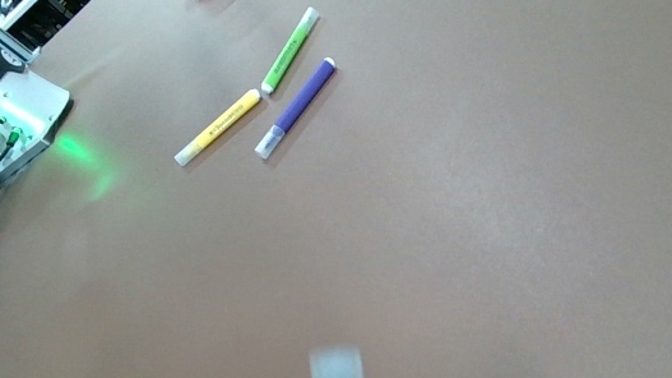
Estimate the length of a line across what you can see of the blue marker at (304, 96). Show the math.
Real span ≈ 13.2 cm
Edges: (260, 154), (333, 60)
Span in the image = sqrt((333 - 260)^2 + (154 - 60)^2) = 119 px
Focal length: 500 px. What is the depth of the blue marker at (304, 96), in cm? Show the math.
Depth = focal length * real span / span in the image = 500 * 13.2 / 119 = 55.5 cm
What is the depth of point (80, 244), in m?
0.655
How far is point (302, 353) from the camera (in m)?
0.370
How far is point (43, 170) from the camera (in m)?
0.885
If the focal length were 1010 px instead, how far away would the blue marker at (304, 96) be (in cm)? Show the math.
Depth = focal length * real span / span in the image = 1010 * 13.2 / 119 = 112.0 cm
